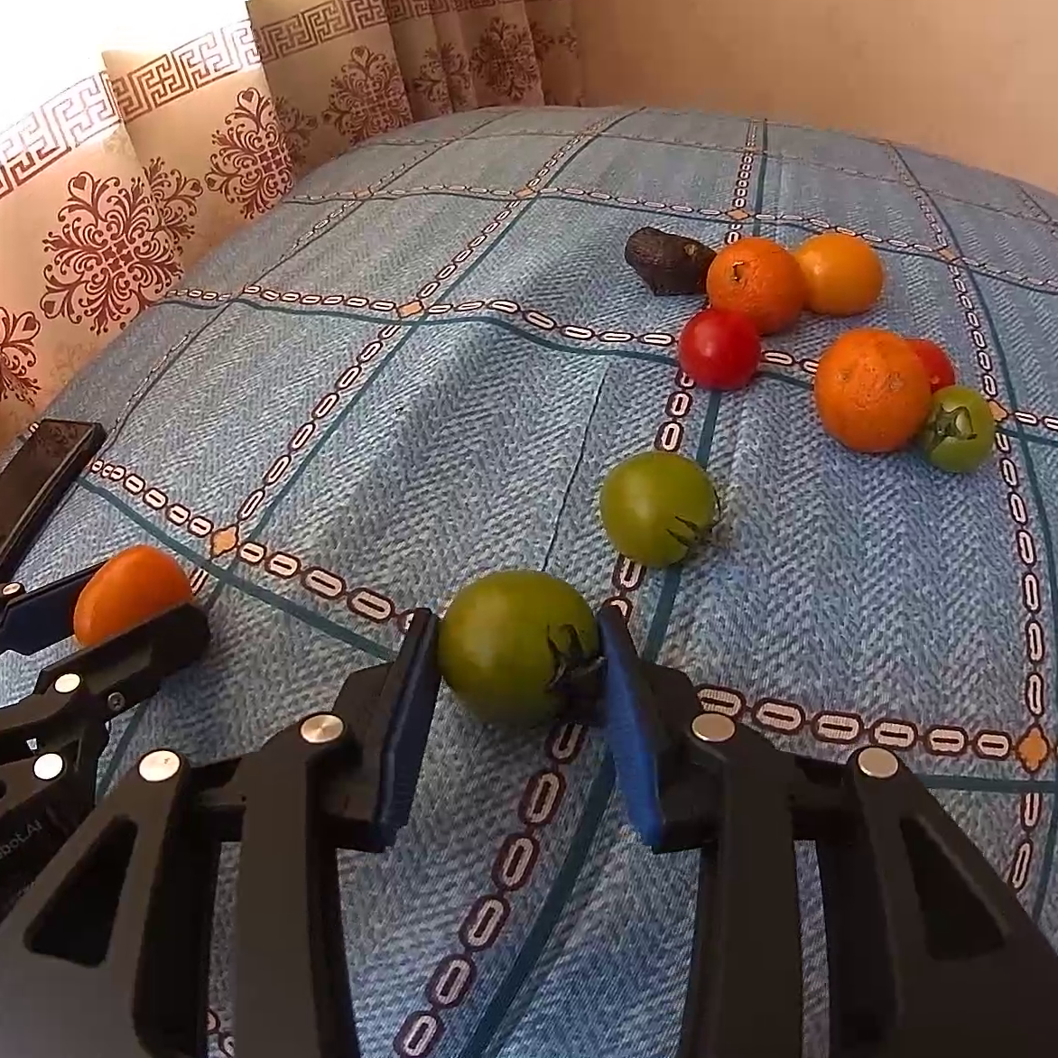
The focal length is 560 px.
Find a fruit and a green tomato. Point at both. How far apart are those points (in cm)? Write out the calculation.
Fruit: pixel (871, 384), depth ≈ 13.4 cm
Green tomato: pixel (515, 633), depth ≈ 10.4 cm
Difference in the image plane ≈ 11.7 cm
Depth difference = 13.4 - 10.4 = 3.0 cm
Distance = √(difference in the image plane² + depth difference²) = √(11.7² + 3.0²) = 12.1 cm
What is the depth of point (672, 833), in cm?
6.2
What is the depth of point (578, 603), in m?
0.11
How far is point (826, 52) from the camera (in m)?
0.68
